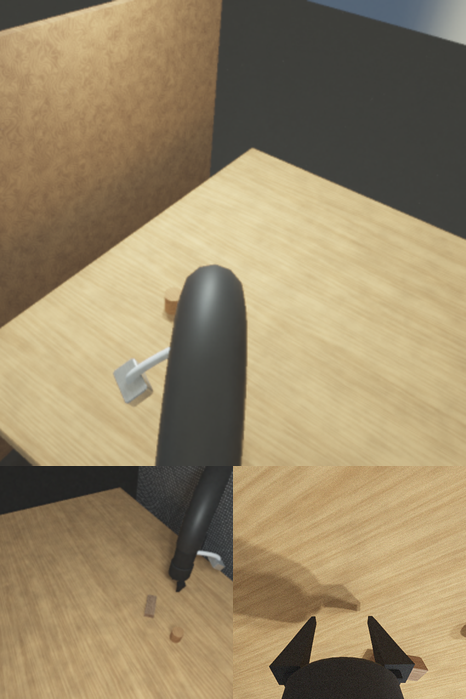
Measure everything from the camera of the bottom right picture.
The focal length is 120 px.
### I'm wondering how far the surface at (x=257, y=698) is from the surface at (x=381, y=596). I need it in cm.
~35.2 centimeters

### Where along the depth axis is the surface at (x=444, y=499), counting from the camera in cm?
~10.9 centimeters

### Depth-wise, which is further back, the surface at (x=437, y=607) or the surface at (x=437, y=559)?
the surface at (x=437, y=607)

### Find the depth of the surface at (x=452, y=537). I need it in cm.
~12.5 centimeters

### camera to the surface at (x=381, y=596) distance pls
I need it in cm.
~15.2 centimeters

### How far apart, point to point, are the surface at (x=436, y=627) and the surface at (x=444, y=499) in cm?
~16.1 centimeters

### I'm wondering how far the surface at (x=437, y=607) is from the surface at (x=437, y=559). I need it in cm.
~6.7 centimeters

